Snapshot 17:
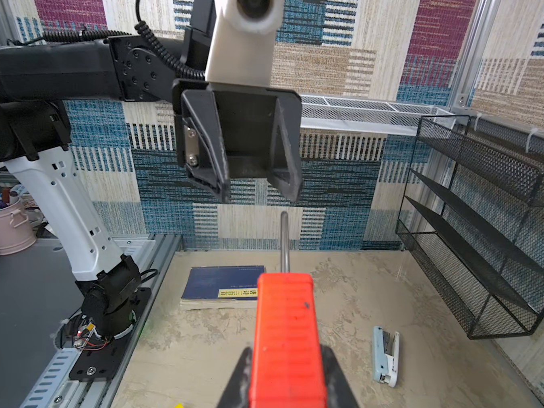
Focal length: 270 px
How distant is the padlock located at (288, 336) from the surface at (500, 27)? 799 mm
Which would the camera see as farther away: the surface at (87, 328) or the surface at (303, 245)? The surface at (303, 245)
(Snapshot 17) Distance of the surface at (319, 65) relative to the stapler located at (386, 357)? 604 mm
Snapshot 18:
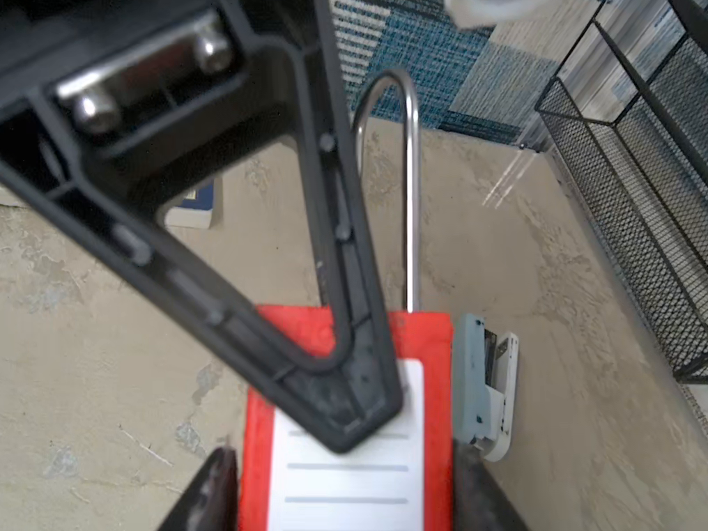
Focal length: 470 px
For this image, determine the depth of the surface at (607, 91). 611 mm
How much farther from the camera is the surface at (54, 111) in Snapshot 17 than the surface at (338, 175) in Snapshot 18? 297 mm
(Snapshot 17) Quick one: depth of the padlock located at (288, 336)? 81 mm
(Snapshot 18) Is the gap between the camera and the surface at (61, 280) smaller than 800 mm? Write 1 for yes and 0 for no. 1
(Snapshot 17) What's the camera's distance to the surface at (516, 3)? 534 mm
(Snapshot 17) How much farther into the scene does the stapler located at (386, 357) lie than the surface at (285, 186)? 287 mm
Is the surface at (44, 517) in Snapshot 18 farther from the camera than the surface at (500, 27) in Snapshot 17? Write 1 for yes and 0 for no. 0
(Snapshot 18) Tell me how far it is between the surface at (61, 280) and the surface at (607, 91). 652 mm
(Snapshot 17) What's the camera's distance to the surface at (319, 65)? 653 mm
